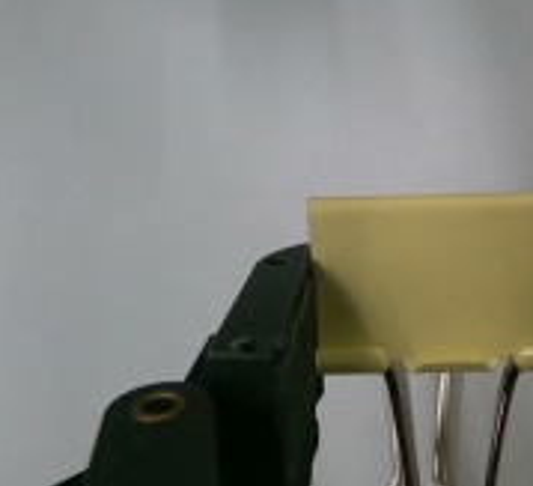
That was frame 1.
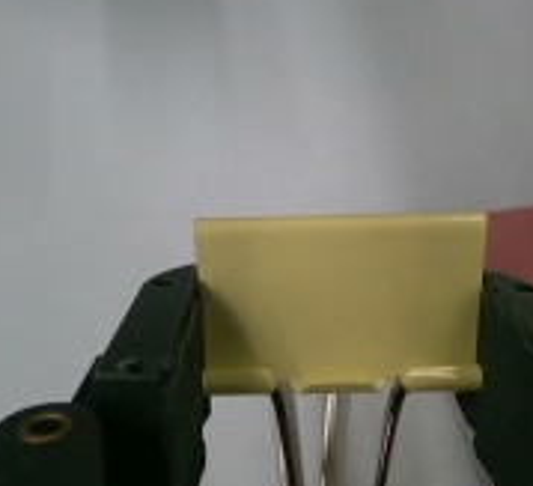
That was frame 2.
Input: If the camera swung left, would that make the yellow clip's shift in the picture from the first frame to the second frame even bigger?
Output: No.
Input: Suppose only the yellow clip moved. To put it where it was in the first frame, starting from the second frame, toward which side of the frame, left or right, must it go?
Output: Right.
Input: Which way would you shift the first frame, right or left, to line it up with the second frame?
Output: Left.
